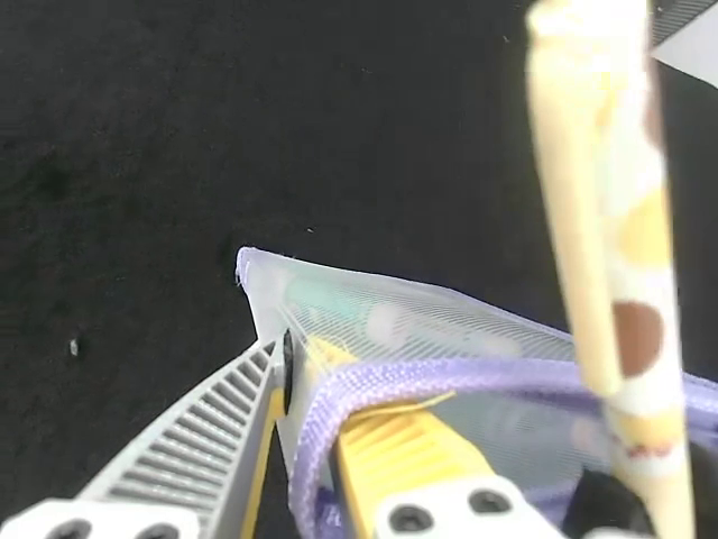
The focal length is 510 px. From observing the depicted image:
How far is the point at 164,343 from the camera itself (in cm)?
27.9

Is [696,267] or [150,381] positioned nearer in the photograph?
[150,381]

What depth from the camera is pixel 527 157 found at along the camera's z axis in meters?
0.362

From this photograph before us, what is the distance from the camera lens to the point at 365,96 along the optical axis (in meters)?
0.344

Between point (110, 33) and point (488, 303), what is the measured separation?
0.289m

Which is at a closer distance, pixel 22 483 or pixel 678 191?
pixel 22 483

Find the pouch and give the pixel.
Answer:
[449,338]

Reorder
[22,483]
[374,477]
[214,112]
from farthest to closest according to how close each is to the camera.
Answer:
[214,112]
[22,483]
[374,477]

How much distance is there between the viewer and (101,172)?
293 mm

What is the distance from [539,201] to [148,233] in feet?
0.840

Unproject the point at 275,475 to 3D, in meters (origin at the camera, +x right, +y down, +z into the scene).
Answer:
(-0.037, 0.112, 0.272)

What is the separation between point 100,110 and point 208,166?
2.71 inches

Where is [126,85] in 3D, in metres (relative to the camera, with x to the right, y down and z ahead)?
(-0.132, -0.107, 0.308)

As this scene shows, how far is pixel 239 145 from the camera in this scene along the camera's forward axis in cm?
31.6

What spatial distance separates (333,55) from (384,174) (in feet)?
0.294

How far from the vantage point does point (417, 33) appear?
36.6 cm

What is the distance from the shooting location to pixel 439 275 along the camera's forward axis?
0.325m

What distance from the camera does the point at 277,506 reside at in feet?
0.887
